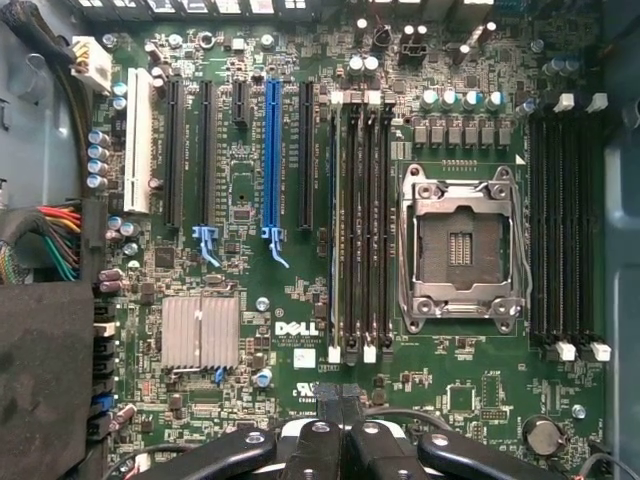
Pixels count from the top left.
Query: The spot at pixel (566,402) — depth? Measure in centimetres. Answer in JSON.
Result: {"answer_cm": 24.3}
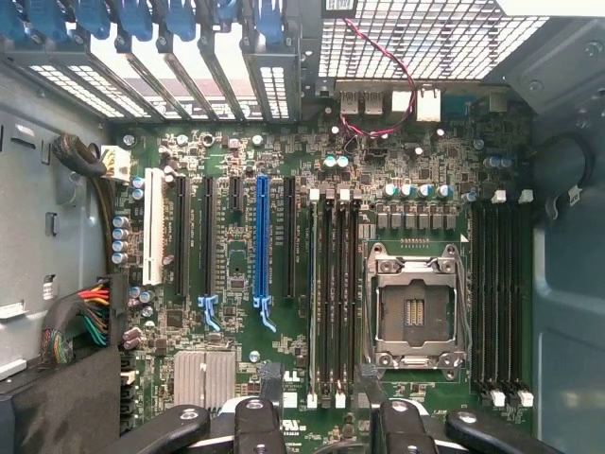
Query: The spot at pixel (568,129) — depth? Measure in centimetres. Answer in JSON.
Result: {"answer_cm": 24.6}
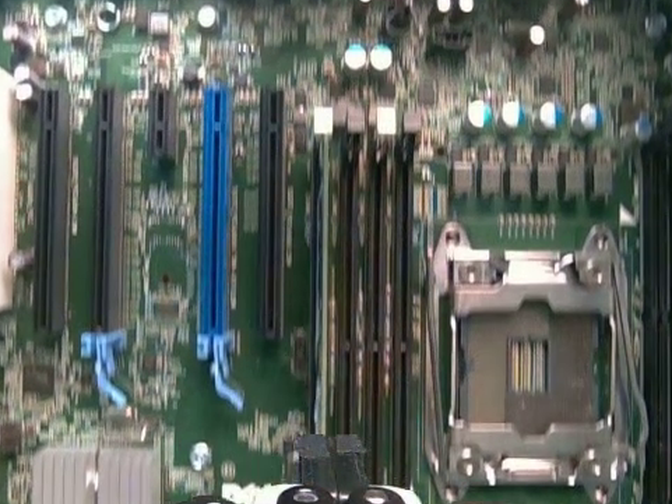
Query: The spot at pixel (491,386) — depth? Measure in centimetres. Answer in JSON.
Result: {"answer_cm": 20.8}
